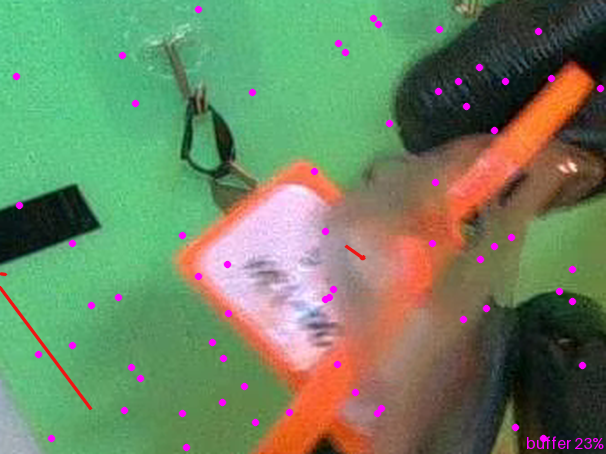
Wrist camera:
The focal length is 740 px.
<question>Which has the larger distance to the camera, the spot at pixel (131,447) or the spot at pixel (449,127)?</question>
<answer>spot at pixel (131,447)</answer>
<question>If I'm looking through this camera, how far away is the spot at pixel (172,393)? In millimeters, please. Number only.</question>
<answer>296</answer>
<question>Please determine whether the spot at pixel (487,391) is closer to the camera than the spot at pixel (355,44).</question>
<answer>Yes.</answer>
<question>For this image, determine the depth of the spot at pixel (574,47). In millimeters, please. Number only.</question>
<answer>93</answer>
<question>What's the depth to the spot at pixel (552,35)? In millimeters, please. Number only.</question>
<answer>91</answer>
